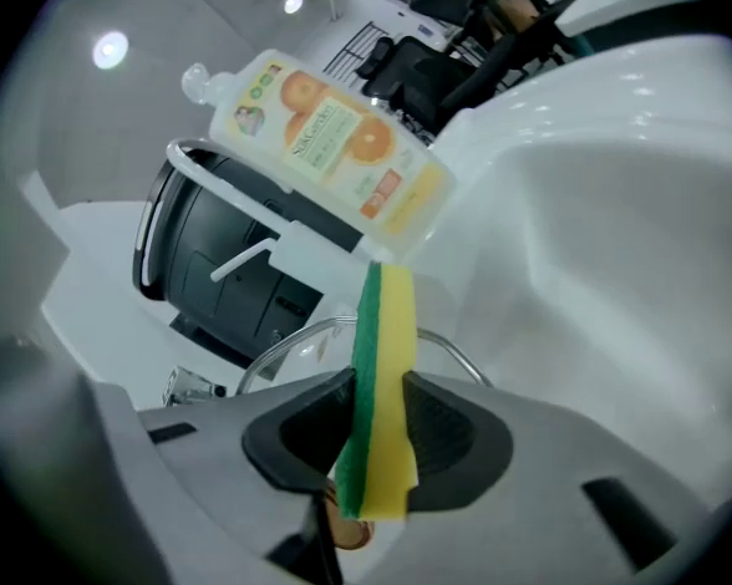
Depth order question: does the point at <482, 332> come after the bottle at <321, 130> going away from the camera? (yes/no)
yes
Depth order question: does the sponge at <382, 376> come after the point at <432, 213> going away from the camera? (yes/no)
no
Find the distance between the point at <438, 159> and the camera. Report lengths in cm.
approx. 13.0 centimeters
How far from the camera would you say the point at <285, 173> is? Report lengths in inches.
approx. 5.0 inches
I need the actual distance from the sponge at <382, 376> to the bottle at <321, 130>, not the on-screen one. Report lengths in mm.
approx. 173 millimeters
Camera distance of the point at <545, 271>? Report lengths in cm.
approx. 14.3 centimeters
